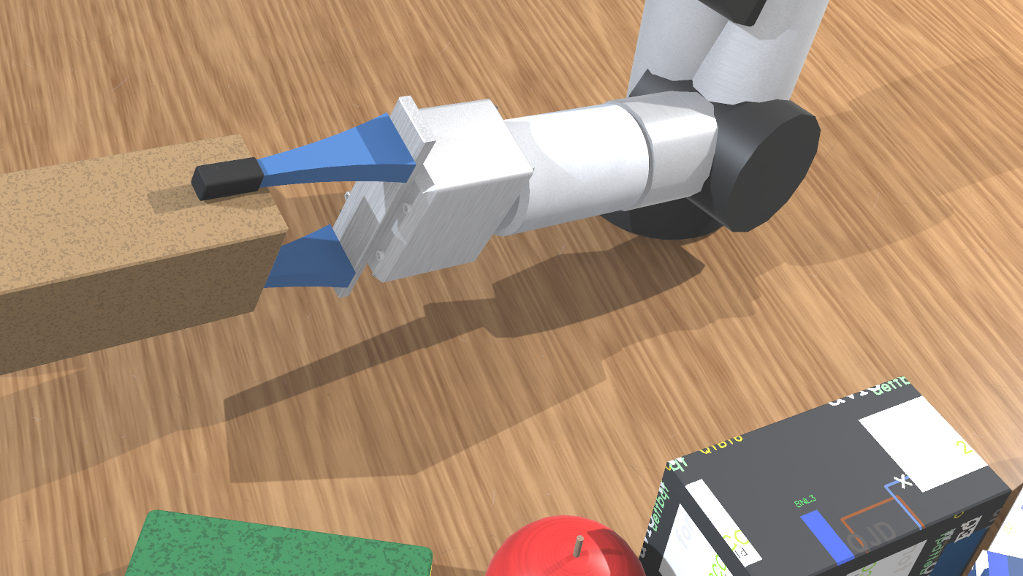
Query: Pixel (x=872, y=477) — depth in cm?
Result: 49.1 cm
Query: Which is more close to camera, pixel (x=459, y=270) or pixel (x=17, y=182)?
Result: pixel (x=17, y=182)
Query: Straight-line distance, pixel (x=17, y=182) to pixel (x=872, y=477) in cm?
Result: 32.6 cm
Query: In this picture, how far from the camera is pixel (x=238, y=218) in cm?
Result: 47.8 cm
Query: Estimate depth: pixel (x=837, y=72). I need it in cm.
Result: 84.0 cm
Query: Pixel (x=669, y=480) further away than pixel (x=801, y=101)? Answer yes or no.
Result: no
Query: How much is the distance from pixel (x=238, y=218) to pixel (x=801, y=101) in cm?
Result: 44.4 cm
